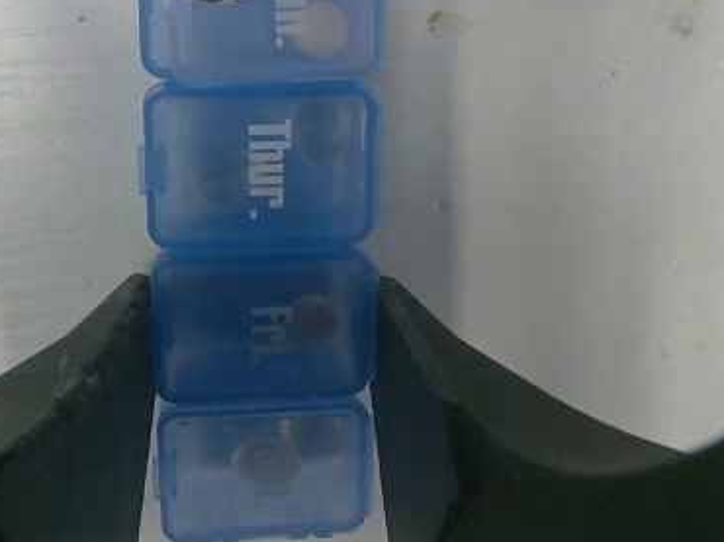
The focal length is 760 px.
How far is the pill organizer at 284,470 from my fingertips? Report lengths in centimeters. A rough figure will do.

The gap from the gripper tips to the pill organizer at 284,470 is around 3cm.

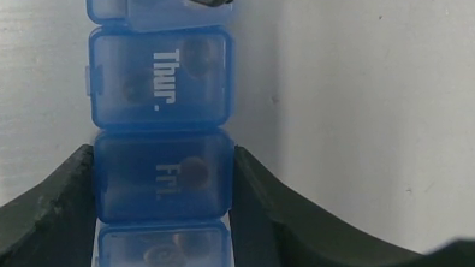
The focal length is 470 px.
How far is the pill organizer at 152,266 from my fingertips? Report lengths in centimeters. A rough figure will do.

The gap from the gripper tips to the pill organizer at 152,266 is around 3cm.

